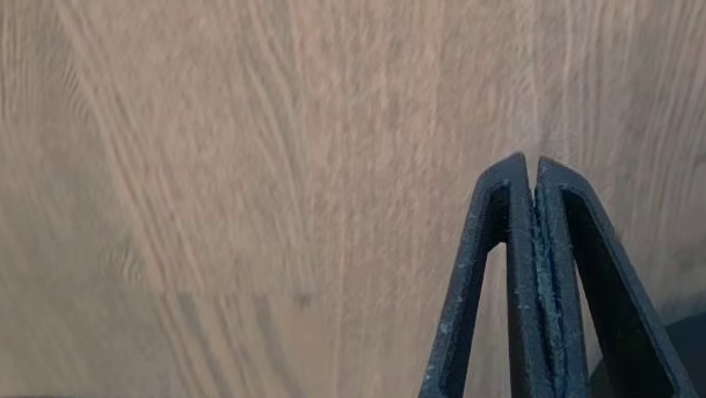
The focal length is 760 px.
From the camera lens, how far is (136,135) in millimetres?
498

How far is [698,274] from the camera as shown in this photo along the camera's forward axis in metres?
0.521

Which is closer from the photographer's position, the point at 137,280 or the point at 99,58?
the point at 99,58

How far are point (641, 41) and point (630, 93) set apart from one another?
1.36 inches

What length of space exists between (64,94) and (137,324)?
0.203 metres

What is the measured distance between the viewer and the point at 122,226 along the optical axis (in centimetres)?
54.8

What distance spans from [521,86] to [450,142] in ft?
0.192

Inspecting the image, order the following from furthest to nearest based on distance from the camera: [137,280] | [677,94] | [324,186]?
[137,280] > [324,186] > [677,94]

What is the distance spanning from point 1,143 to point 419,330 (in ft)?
1.027

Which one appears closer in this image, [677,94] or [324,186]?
[677,94]

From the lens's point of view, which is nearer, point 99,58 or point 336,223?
point 99,58

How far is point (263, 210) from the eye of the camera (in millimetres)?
524

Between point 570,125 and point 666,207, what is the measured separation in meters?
0.099

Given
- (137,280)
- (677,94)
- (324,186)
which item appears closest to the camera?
(677,94)

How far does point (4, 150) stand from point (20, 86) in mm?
54

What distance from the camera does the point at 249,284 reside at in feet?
1.867

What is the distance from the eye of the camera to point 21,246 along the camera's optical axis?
57.2cm

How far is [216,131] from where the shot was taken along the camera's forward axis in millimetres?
488

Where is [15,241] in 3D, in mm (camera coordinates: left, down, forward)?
(236, 31, 569)

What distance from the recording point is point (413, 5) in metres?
0.424

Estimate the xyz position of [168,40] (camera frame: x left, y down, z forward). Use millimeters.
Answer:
(104, -91, 454)

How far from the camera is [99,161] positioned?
0.515 m

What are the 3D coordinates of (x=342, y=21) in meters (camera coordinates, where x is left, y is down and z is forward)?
(0.004, -0.101, 0.434)
